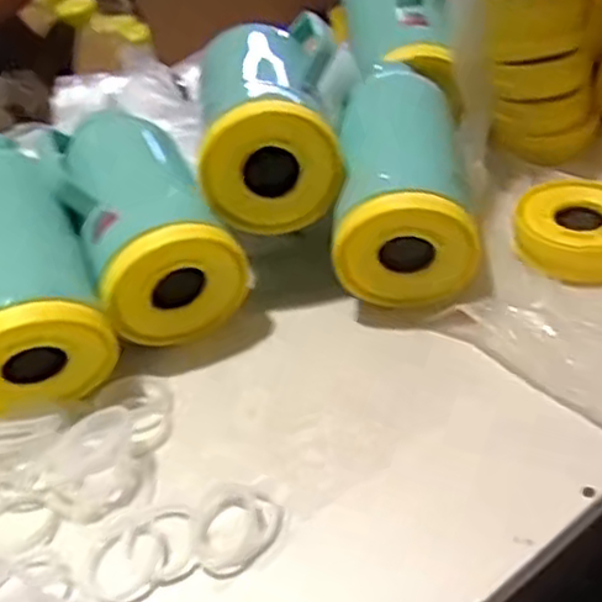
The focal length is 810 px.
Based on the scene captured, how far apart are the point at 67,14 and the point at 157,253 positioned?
1.28 meters

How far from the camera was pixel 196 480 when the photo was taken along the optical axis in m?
0.67

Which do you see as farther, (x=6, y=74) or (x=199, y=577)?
(x=6, y=74)

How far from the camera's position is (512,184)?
1.00 meters

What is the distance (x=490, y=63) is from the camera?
1.01 meters

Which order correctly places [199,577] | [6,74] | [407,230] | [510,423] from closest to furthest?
[199,577] < [510,423] < [407,230] < [6,74]

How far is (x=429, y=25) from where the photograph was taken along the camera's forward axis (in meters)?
1.01

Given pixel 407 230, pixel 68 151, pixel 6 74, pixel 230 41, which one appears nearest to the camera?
pixel 407 230

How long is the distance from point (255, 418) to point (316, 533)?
14.4cm

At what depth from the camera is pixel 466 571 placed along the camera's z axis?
573 millimetres

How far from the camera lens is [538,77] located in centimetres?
102.8

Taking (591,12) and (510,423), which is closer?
(510,423)

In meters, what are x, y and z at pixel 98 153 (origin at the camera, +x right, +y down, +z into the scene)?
(-0.199, -0.146, 0.816)

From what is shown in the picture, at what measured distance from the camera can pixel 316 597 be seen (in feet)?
1.89

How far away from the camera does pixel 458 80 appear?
0.99 metres

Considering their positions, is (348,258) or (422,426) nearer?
(422,426)

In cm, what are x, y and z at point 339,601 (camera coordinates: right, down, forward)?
(2.8, 21.1, 57.2)

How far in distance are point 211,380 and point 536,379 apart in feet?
0.98

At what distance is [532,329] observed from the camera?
2.331 ft

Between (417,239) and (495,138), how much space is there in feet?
1.17

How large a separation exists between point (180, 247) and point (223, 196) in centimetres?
7.3

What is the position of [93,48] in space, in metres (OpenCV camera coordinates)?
(-0.359, -0.440, 1.439)

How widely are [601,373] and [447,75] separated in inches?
18.03
